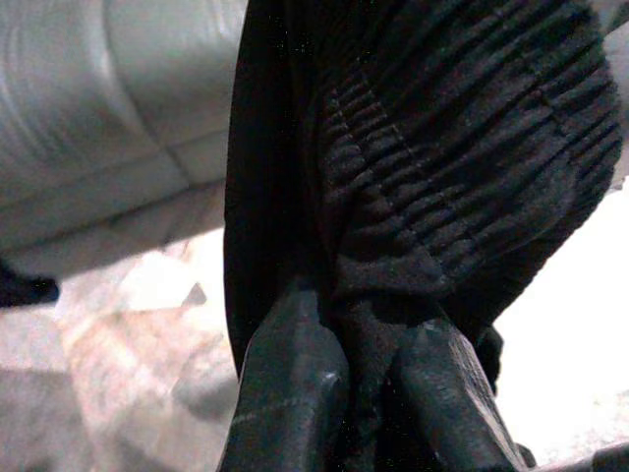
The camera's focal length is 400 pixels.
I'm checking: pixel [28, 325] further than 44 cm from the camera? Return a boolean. true
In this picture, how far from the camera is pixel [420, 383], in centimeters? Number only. 5.5
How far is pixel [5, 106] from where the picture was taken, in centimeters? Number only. 54.9
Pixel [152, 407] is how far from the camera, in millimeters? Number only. 751
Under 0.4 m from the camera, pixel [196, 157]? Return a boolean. false
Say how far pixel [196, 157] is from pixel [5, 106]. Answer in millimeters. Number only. 302
